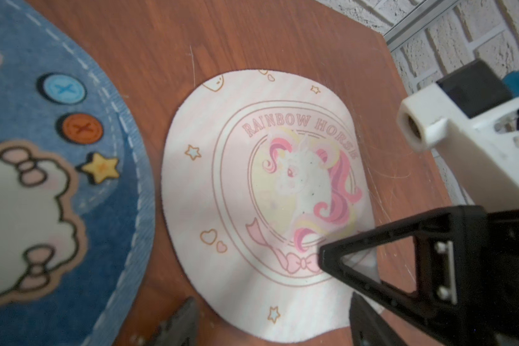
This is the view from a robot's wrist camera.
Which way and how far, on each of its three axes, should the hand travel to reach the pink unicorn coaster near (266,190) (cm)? 0.6 left, then 1.9 up, then 6.1 forward
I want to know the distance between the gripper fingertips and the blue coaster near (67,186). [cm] 9.6
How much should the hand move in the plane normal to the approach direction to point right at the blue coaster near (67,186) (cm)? 8.2 left, then 4.9 up
